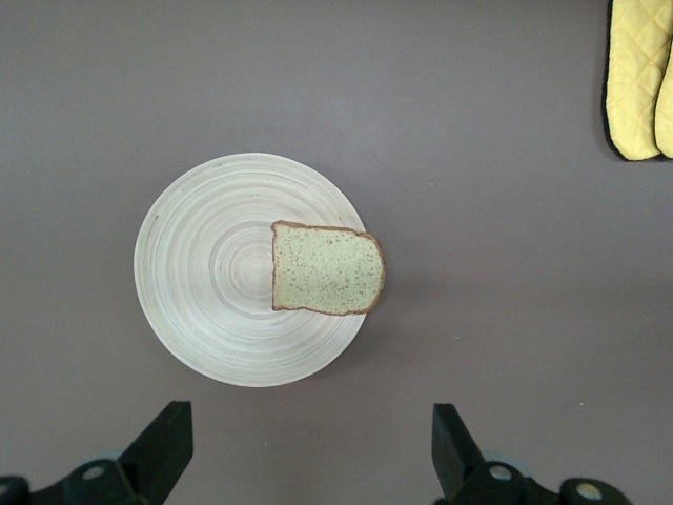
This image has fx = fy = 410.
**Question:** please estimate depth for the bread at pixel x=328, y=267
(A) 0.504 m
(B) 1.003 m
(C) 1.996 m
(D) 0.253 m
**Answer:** A

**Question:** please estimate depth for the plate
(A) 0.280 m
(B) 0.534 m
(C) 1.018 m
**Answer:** B

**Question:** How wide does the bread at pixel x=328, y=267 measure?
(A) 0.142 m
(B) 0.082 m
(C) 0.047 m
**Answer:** A

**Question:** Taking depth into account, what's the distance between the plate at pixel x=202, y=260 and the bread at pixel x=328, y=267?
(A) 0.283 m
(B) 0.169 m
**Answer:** B

